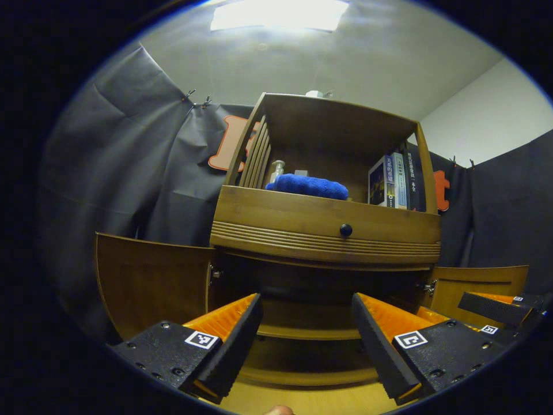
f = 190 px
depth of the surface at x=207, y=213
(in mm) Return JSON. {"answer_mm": 717}
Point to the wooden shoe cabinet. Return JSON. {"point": [325, 227]}
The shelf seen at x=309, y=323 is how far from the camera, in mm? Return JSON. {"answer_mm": 413}
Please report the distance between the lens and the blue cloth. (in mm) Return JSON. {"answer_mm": 407}
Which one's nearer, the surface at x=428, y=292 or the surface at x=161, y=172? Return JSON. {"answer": "surface at x=428, y=292"}
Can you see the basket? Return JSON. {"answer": false}
